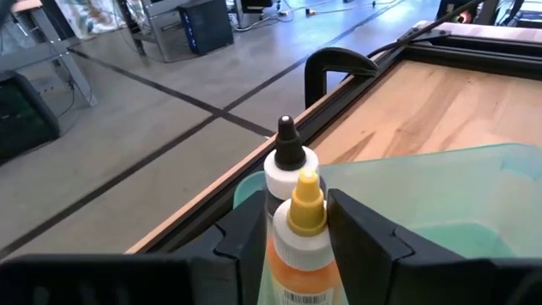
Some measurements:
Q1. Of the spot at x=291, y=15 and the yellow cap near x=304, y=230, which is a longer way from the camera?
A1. spot at x=291, y=15

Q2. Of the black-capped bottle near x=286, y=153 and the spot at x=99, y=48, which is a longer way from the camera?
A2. spot at x=99, y=48

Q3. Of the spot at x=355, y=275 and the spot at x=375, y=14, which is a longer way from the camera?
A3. spot at x=375, y=14

